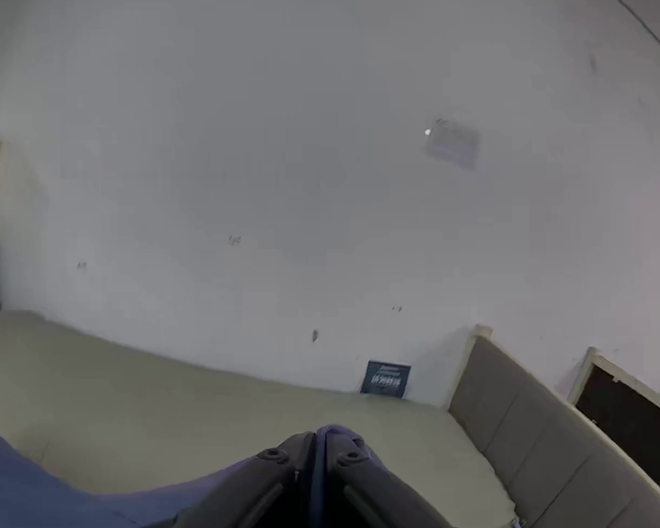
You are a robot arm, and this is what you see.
### How far away from the viewer does the spot at pixel (x=561, y=274) sit?
113.2cm.

### Distance between the spot at pixel (x=456, y=67) and the spot at pixel (x=561, y=274) please
96.6cm.

### Give me the depth of the spot at pixel (x=570, y=362).
120.8cm.

### Is the gap between the camera and the spot at pixel (x=207, y=404) smaller than 52cm? Reply YES or NO.
NO.

### Is the spot at pixel (x=535, y=111) more distant from the camera than 80cm? Reply YES or NO.
YES.

